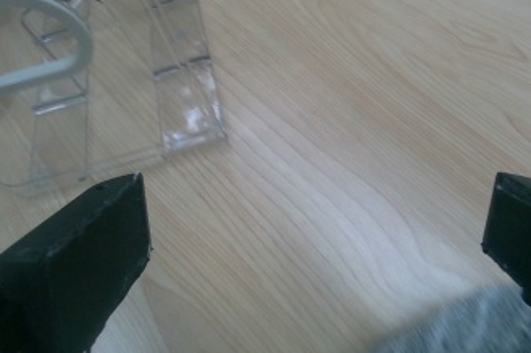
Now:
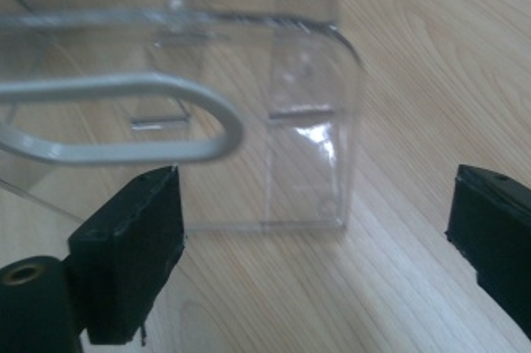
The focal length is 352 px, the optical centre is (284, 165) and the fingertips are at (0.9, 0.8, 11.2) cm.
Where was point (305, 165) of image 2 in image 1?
[188, 102]
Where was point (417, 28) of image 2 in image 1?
out of view
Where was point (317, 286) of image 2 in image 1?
[213, 194]
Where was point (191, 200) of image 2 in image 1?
[98, 143]
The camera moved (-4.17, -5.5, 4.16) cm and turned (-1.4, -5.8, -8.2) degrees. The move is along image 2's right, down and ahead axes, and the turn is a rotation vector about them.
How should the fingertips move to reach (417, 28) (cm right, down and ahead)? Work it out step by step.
Match in image 1: out of view, so can't triangulate
Depth by eye ≈ 25.3 cm
Right of the camera ≈ 9.7 cm
Down from the camera ≈ -10.0 cm
Offset = (right, down, depth) - fingertips = (9.7, -10.0, 25.3) - (0.9, 0.8, 11.2) = (8.8, -10.8, 14.1) cm
If I closed now, would that point be between the fingertips? no
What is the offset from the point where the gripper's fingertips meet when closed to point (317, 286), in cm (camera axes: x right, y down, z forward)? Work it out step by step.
Match in image 1: (213, 194)
Lens distortion: small
Without the rotation = (213, 194) rotated by (1.4, 5.8, 8.2) degrees = (247, 177)
Parallax in y = 177 - 286 = -109 px
Pixels from centre = 177 - 165 = 12 px
Depth = (focal length × move down - pixels from centre × move ahead) / parallax = (352 × (-5.5) - 12 × 4.16) / (-109) = (-1936 - 49.92) / (-109) = -1985.92 / (-109) = 18.2 cm
Right of the camera = (x - centre x) × depth / focal length = (317 - 284) × 18.2 / 352 = 1.7 cm
Down from the camera = (y - centre y) × depth / focal length = (286 - 165) × 18.2 / 352 = 6.3 cm
Offset = (right, down, depth) - fingertips = (1.7, 6.3, 18.2) - (0.9, 0.8, 11.2) = (0.8, 5.5, 7.0) cm
If I closed now, would that point be between the fingertips? no
